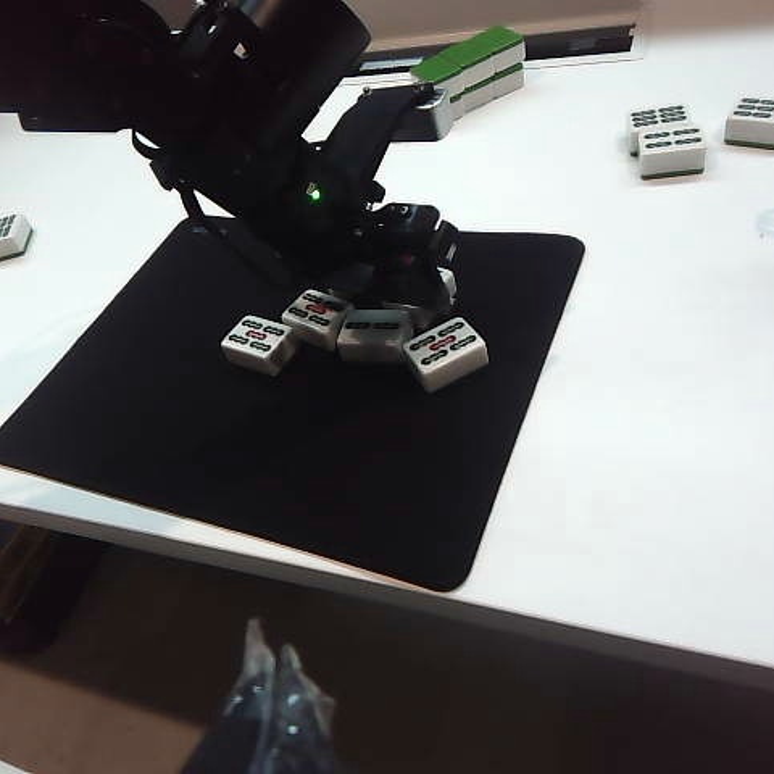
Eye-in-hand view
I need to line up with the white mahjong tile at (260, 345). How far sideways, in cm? left 5.5
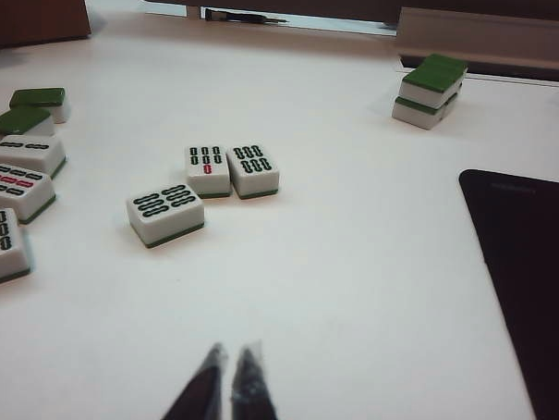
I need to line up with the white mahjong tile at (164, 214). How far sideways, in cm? left 6.4
